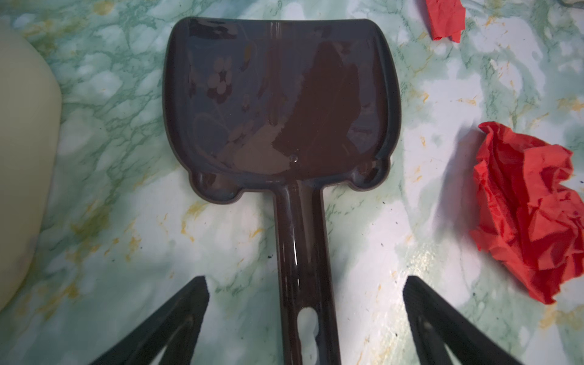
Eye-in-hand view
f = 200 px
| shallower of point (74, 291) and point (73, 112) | point (74, 291) |
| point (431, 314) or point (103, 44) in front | point (431, 314) |
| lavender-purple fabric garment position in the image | not in the image |
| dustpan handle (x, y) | (300, 236) |
